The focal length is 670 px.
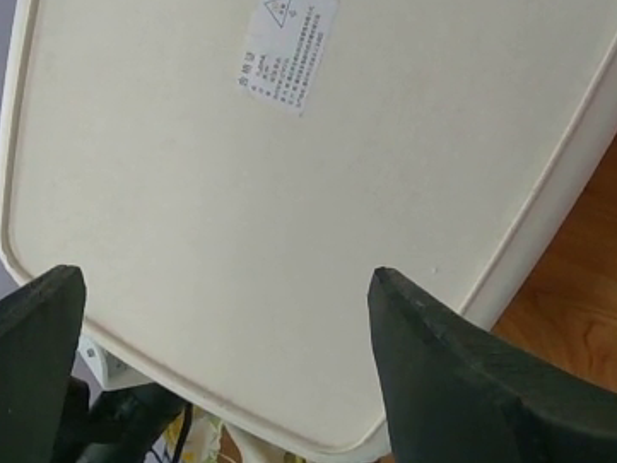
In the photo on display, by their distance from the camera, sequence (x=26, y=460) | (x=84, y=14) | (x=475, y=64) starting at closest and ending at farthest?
(x=26, y=460) → (x=475, y=64) → (x=84, y=14)

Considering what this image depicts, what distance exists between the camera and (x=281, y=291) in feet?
0.956

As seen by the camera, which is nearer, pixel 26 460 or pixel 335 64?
pixel 26 460

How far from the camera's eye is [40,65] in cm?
29.2

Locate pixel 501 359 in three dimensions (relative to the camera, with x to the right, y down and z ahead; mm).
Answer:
(27, 18, 96)

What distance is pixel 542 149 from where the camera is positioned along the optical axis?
24.1cm

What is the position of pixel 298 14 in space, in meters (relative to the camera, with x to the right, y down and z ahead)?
(-0.004, -0.084, 0.252)

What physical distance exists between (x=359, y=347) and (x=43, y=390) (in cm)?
18.2

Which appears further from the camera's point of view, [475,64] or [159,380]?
[159,380]

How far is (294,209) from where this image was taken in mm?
277

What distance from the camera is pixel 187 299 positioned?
308 millimetres

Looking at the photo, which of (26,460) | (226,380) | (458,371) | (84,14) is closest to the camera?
(458,371)

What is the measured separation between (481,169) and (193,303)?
0.464 ft

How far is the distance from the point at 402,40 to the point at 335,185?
6.2cm

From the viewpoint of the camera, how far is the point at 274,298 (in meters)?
0.293

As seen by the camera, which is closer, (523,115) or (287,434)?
(523,115)

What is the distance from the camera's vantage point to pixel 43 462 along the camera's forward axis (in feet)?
0.396

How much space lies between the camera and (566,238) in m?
0.390

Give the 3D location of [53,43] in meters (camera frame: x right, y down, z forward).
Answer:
(-0.115, -0.085, 0.286)

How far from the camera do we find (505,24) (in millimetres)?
233

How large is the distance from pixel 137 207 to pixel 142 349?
0.241 feet

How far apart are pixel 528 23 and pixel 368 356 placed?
0.478ft
